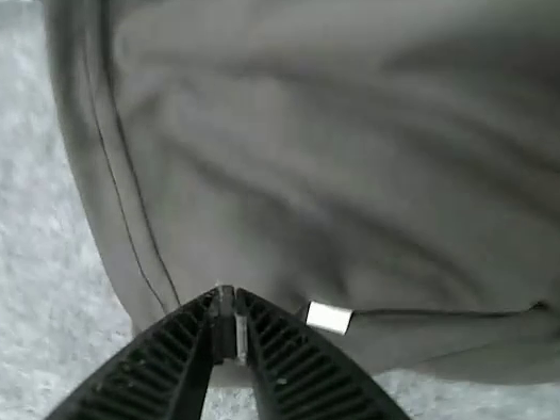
Prompt: Please compare the spot at pixel column 160, row 353 and the spot at pixel column 79, row 180 and say which is nearer to the camera. Format: JSON
Response: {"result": "spot at pixel column 160, row 353"}

Prompt: Camera-to-small white tag near column 328, row 317 range in centimeters? Format: JSON
Response: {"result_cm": 16.0}

Prompt: For this image, determine the depth of the spot at pixel column 97, row 76. Answer in centimeters. Format: JSON
Response: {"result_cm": 15.1}

Prompt: the depth at the spot at pixel column 177, row 133 in centimeters? Format: JSON
Response: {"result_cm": 15.5}

Prompt: In three-dimensional space, how far apart are the spot at pixel column 160, row 353 and the spot at pixel column 177, row 133 in centimeters? Format: JSON
Response: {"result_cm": 7.9}

Prompt: need distance the spot at pixel column 193, row 42 to the small white tag near column 328, row 317
Answer in centimeters. Format: JSON
Response: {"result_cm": 9.8}

Prompt: From this vantage point, how far off is the spot at pixel column 193, row 42 in centimeters? Format: JSON
Response: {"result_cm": 15.1}

